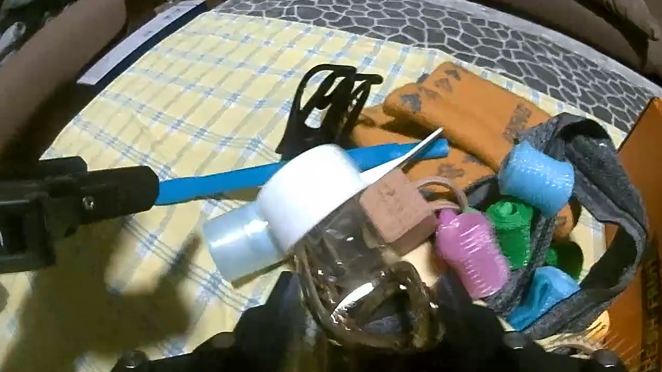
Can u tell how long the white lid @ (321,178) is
Taking its longest dimension, the white lid @ (321,178) measures about 4.1 cm.
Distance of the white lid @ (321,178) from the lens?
The range from the camera to the white lid @ (321,178) is 11.6 cm.
